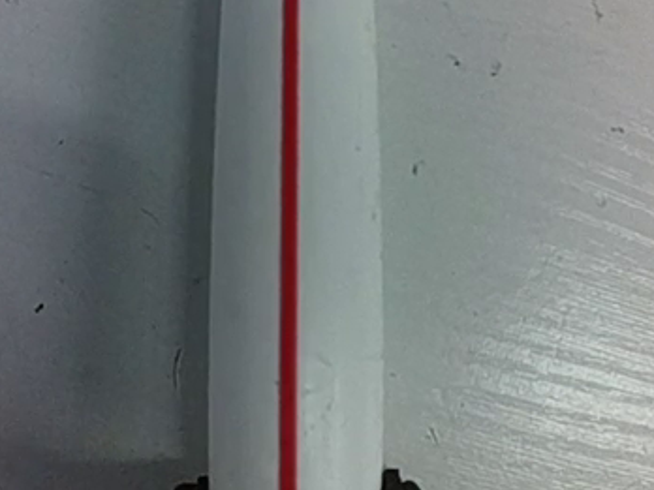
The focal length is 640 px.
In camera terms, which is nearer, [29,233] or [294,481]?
[294,481]

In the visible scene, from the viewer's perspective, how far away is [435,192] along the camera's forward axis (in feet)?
0.356

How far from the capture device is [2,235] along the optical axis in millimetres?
110

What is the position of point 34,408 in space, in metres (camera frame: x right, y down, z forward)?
(-0.052, 0.031, 0.105)

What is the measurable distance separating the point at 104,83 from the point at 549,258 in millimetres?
87

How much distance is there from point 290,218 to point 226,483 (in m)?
0.042

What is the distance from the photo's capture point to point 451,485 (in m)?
0.101

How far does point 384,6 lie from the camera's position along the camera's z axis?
11.4cm

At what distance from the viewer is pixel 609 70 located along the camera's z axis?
0.362ft

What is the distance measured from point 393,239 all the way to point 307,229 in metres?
0.017

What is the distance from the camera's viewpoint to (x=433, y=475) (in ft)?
0.334

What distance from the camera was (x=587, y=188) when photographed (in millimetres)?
107

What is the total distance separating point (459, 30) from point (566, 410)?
71 mm

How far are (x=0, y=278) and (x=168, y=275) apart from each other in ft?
0.109

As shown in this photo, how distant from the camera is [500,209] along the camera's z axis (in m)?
0.108

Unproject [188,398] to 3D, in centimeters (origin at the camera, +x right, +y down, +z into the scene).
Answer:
(-2.3, 2.6, 10.5)

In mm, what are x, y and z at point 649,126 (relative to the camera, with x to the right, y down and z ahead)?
(61, -21, 109)

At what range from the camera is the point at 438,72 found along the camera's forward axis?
11.1 cm

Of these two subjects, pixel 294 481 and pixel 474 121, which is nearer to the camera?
pixel 294 481

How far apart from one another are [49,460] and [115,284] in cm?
3.5
